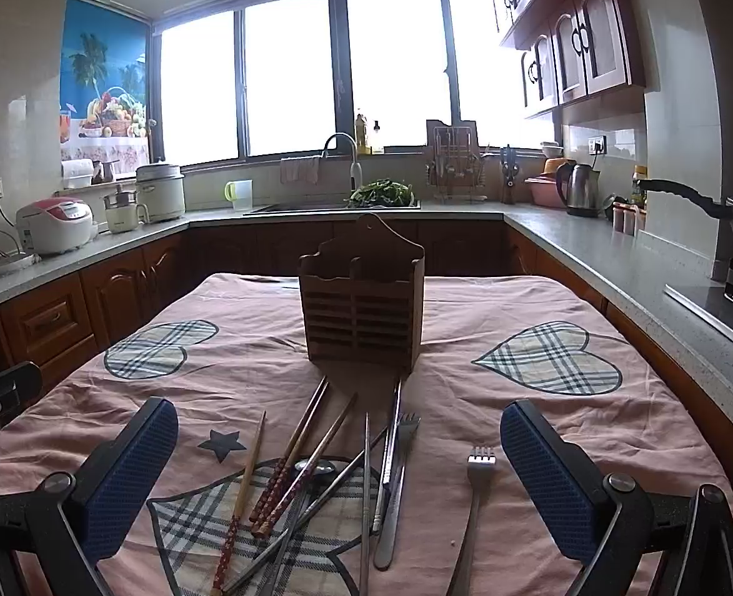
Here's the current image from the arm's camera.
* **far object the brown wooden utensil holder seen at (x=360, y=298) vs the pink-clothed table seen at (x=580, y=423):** the brown wooden utensil holder
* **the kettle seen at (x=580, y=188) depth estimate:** 140.4 cm
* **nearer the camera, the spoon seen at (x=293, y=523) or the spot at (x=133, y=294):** the spoon seen at (x=293, y=523)
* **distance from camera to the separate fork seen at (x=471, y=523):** 24.7 cm
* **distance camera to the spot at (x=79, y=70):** 141.1 cm
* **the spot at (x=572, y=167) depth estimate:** 143.0 cm
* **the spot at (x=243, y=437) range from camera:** 34.8 cm
